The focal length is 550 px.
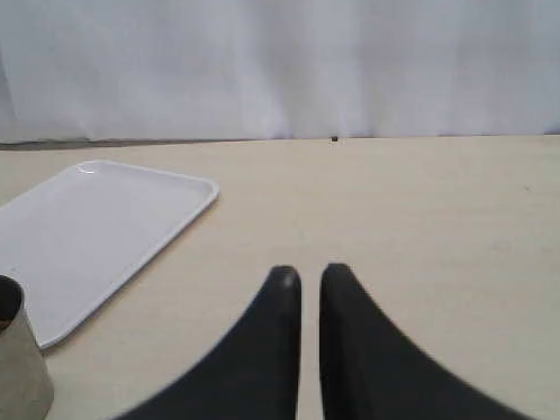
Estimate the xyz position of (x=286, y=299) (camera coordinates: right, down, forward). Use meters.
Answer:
(0.001, 0.016, 0.099)

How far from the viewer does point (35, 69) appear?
0.675m

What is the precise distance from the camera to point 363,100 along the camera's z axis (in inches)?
26.49

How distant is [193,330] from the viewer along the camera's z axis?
0.420 meters

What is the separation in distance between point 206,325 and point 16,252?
21.7 centimetres

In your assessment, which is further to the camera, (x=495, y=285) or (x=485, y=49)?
(x=485, y=49)

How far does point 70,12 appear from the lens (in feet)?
2.090

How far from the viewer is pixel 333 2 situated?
607 mm

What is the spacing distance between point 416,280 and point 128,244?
0.262 metres

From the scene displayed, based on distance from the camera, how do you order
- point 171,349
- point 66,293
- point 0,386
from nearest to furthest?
point 0,386 < point 171,349 < point 66,293

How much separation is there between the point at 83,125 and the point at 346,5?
361 millimetres

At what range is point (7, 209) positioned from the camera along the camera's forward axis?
1.903 feet

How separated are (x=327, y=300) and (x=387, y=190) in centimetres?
49.8

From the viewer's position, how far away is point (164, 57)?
661 mm

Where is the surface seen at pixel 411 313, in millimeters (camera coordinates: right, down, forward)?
(99, 78, 421)

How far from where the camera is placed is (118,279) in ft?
1.538

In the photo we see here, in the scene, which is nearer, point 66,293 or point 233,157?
point 66,293

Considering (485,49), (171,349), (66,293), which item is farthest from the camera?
(485,49)

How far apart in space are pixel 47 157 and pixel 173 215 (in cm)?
24.0

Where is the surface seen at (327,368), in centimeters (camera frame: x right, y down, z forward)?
(0.9, 2.9, 10.2)

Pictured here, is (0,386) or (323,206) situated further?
(323,206)

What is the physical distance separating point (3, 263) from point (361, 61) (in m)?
0.430

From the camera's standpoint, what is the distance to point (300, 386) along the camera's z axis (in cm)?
36.9
